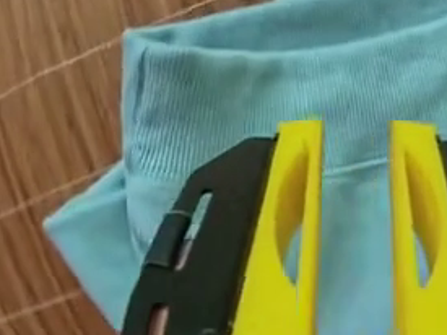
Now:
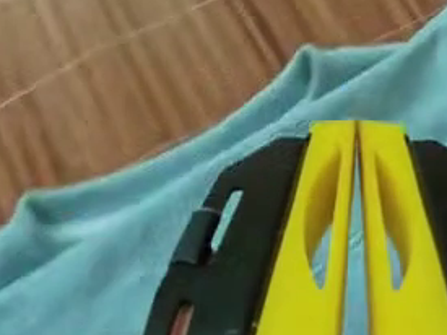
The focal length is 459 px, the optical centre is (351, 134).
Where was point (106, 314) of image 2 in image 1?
out of view
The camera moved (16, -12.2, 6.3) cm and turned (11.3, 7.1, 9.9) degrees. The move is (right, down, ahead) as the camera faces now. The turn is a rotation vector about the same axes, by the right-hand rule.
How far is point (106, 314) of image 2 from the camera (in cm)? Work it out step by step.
Match in image 1: out of view, so can't triangulate
Estimated depth ≈ 18.5 cm
